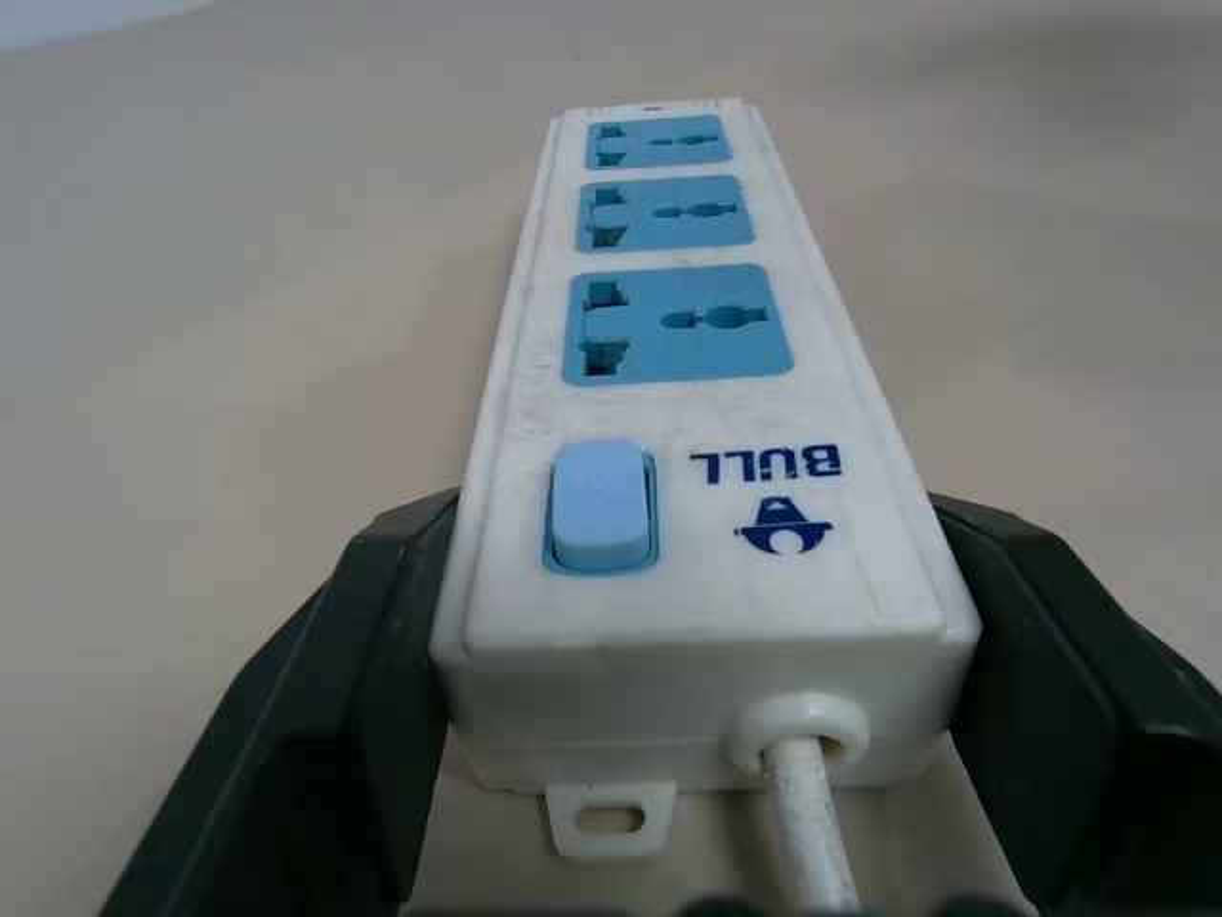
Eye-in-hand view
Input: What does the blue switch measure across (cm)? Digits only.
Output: 1.0
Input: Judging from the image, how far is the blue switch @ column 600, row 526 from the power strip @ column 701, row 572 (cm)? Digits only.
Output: 1.1
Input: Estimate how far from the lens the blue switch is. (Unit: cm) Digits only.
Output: 7.7
